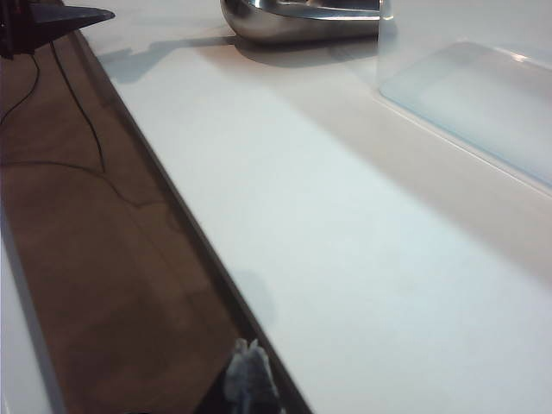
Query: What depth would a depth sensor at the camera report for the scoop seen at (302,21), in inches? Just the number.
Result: 13.3
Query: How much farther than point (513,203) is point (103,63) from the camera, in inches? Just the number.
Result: 6.3
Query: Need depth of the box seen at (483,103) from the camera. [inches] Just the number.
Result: 11.3
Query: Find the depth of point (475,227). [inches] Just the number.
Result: 8.4
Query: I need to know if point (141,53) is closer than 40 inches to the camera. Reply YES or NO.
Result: YES
